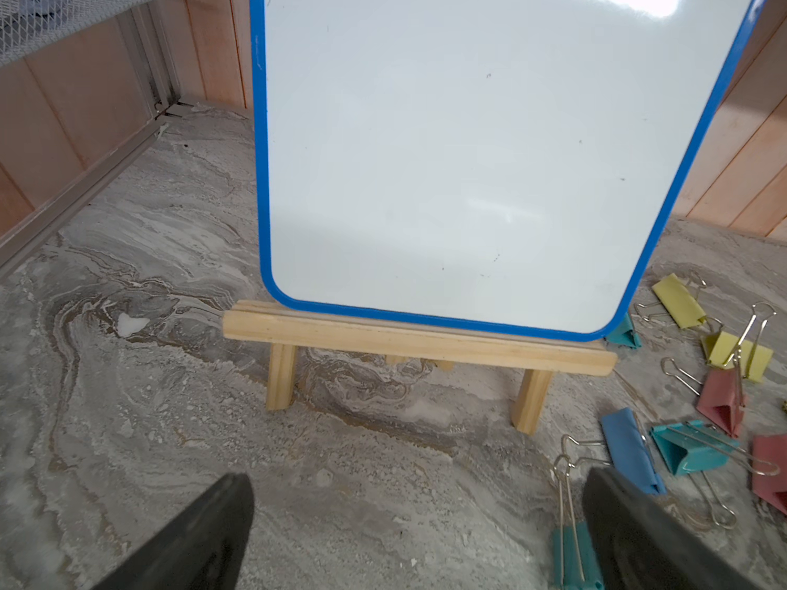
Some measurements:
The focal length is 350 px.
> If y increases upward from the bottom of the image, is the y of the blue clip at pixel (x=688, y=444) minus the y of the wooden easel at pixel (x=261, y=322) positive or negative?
negative
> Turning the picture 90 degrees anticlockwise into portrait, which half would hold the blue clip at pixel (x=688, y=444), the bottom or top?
top
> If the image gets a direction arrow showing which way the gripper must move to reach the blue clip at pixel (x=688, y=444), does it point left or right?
right
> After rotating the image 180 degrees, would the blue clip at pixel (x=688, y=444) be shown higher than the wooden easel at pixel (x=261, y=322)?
yes
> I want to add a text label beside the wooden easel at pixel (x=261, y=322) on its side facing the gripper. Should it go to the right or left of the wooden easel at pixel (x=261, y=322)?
right
